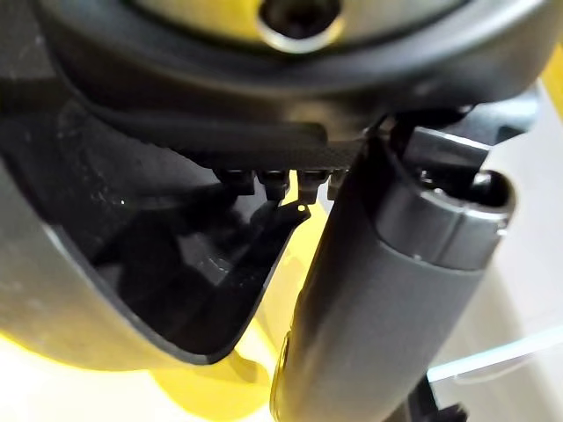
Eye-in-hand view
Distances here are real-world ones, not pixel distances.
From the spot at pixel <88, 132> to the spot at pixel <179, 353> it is 4.0 inches.
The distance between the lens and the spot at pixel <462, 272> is 2.0 inches.
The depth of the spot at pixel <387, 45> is 1.6 inches.
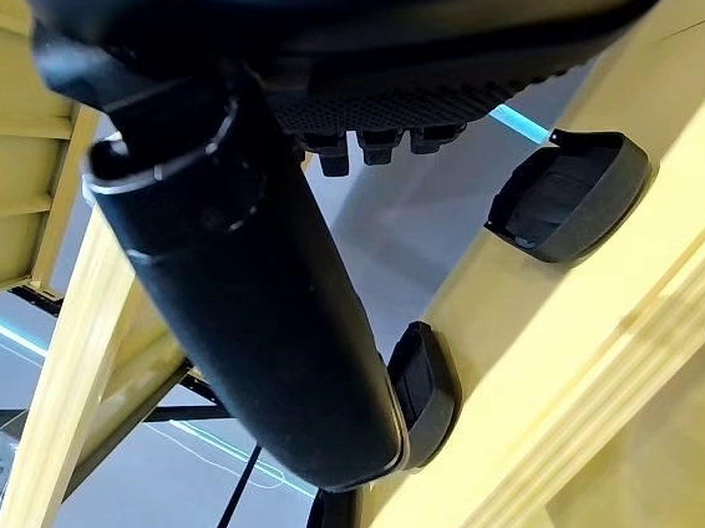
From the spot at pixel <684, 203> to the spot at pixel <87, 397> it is 20.2 inches.
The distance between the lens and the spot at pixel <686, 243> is 9.9 inches.
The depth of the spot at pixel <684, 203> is 10.7 inches.
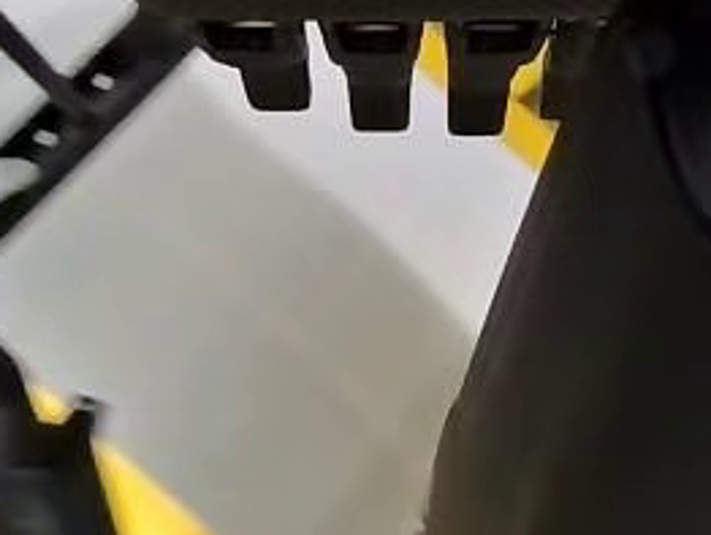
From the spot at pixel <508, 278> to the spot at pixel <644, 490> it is 0.8 inches.
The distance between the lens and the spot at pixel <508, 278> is 3.0 inches.
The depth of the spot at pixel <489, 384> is 3.1 inches.
